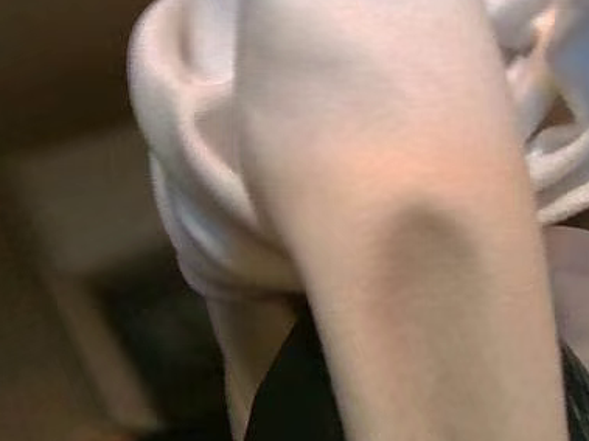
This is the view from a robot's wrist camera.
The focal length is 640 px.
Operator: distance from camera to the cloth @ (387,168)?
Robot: 2.3 inches
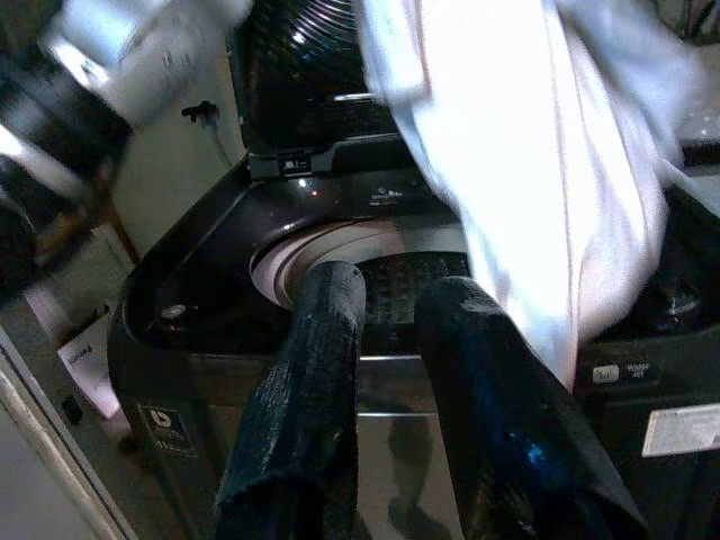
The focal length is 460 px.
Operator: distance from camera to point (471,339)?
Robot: 2.9 inches
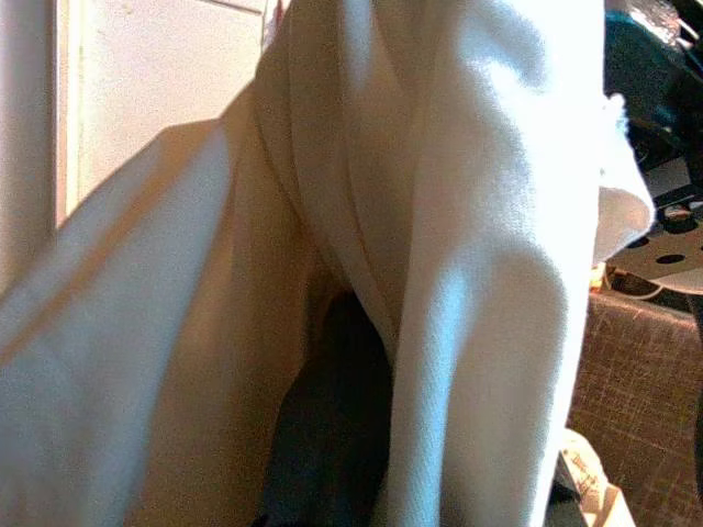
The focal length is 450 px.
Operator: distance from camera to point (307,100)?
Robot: 3.2 inches
